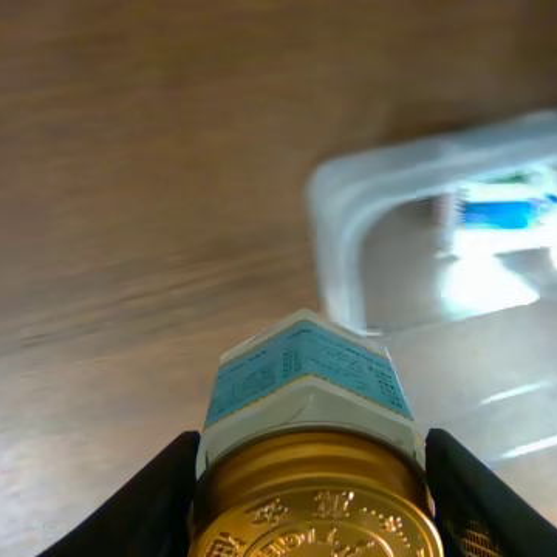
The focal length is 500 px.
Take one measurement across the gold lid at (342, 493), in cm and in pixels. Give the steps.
Real size ≈ 3.4 cm
Edges: (200, 493), (426, 493)
Size in pixels = 426 - 200 = 226 px
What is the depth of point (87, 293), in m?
0.253
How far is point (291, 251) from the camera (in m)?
0.268
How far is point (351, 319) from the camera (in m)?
0.292
